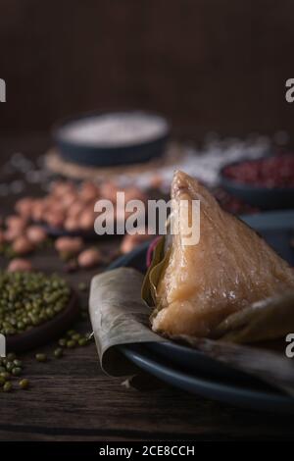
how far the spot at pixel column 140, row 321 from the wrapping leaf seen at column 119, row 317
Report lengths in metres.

0.016 metres

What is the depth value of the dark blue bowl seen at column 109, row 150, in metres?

1.299 metres

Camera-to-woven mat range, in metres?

1.304 metres

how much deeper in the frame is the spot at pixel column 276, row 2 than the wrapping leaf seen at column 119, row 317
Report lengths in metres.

1.013 metres

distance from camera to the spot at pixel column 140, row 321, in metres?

0.758 metres

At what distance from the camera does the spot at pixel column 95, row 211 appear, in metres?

1.083 metres

